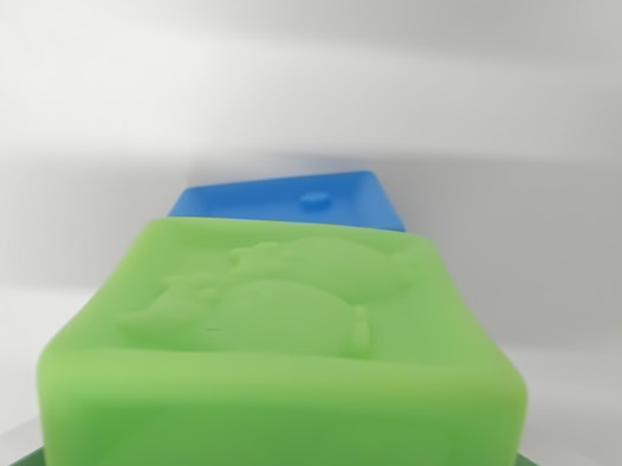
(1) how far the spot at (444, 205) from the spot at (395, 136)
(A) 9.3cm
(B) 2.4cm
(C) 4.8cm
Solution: B
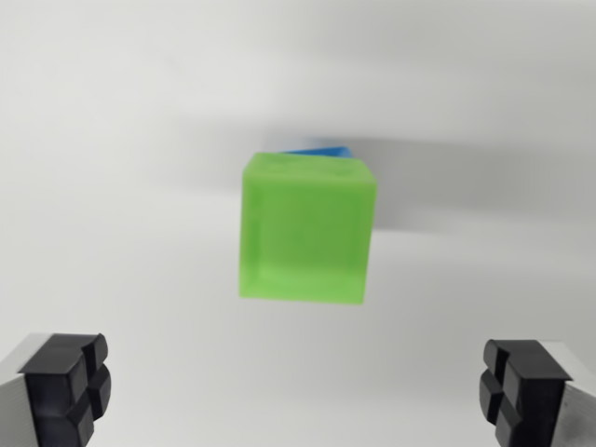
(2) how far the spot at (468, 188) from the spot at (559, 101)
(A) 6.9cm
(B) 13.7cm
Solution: A
